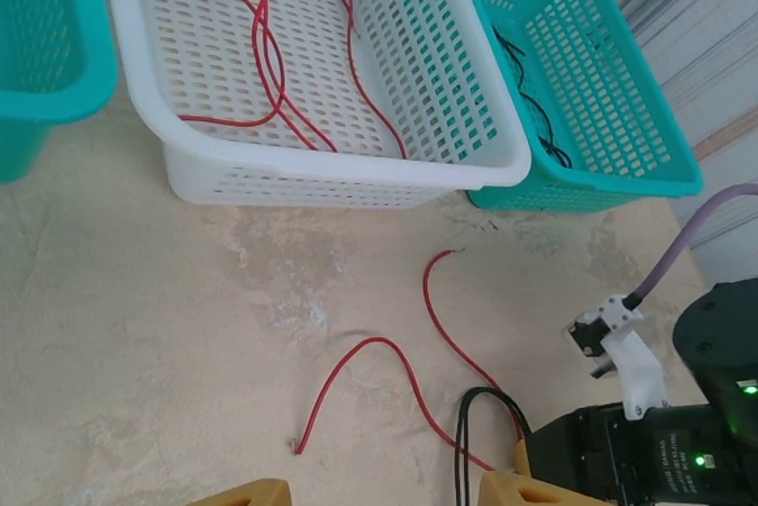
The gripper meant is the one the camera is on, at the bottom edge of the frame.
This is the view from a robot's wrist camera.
Are the gripper and the white basket @ (426, 64) aligned to within 44 millimetres?
No.

What is the forward (approach-axis) distance from the jaw tips to the white basket @ (426, 64)? Use a full sentence.
The white basket @ (426, 64) lies ahead of the gripper tips, along the gripper axis, by 398 millimetres.

